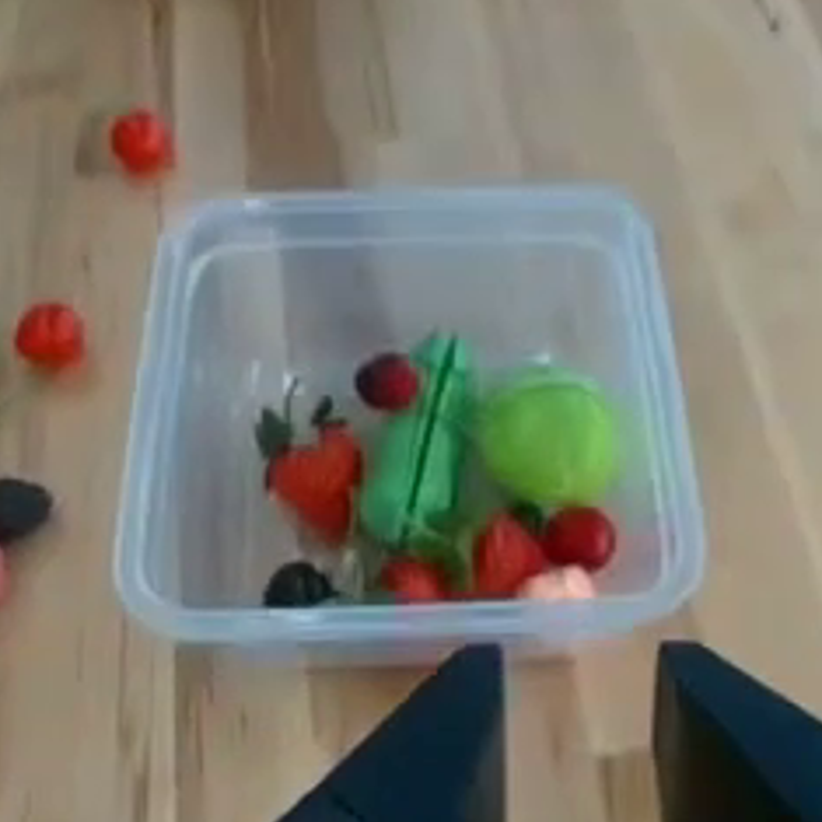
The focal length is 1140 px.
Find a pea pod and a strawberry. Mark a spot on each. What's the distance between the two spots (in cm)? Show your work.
Pea pod: pixel (407, 498), depth ≈ 37.0 cm
Strawberry: pixel (313, 473), depth ≈ 38.4 cm
Gap in the image plane ≈ 3.4 cm
Depth gap = 38.4 - 37.0 = 1.4 cm
Straight-line distance = sqrt(gap in the image plane^2 + depth gap^2) = sqrt(3.4^2 + 1.4^2) = 3.7 cm
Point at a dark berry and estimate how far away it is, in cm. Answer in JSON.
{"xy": [12, 505], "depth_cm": 38.6}
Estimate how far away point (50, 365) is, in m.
0.431
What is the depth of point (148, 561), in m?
0.322
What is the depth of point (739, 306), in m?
0.464
